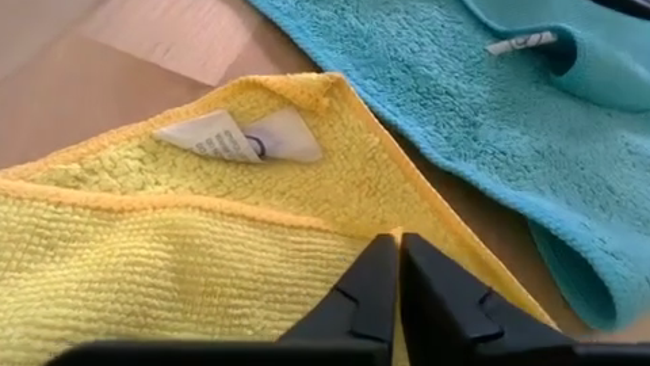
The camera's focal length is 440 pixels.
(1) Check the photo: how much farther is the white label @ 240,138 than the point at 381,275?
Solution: 4.4 centimeters
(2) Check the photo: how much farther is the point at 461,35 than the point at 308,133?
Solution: 6.8 centimeters
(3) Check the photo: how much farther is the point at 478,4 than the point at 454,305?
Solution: 14.7 centimeters
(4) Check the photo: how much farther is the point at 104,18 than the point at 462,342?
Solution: 8.4 centimeters
